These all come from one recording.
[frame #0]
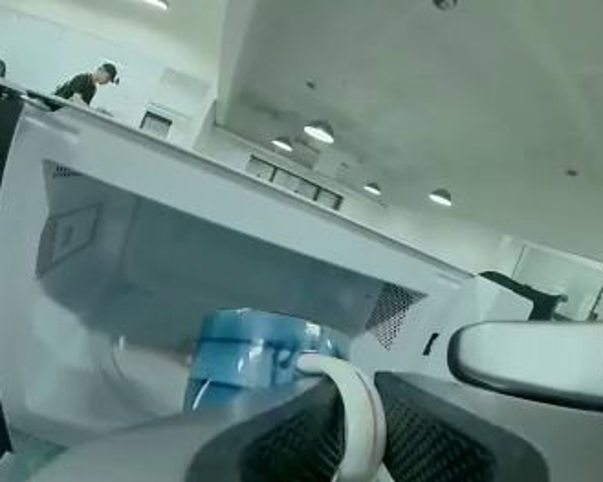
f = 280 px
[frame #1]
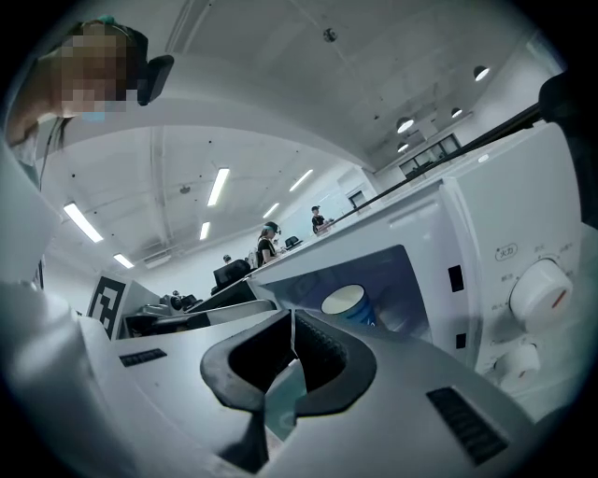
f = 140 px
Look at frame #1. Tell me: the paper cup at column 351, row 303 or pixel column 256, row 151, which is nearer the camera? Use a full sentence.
In the comparison between the paper cup at column 351, row 303 and pixel column 256, row 151, the closer to the camera is the paper cup at column 351, row 303.
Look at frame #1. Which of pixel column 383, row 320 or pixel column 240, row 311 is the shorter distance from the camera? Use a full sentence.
Looking at pixel column 383, row 320 and pixel column 240, row 311, what sits nearer the lens is pixel column 240, row 311.
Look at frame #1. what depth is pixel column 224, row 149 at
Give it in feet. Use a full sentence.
The distance between the lens and pixel column 224, row 149 is 7.9 ft.
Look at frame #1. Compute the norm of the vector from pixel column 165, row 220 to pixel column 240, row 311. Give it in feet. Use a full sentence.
From pixel column 165, row 220 to pixel column 240, row 311 it is 14.6 ft.
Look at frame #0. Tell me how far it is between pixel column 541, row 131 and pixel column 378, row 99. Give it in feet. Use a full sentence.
Pixel column 541, row 131 and pixel column 378, row 99 sit about 7.3 ft from each other.
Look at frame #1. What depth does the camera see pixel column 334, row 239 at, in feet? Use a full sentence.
The depth of pixel column 334, row 239 is 0.4 ft.
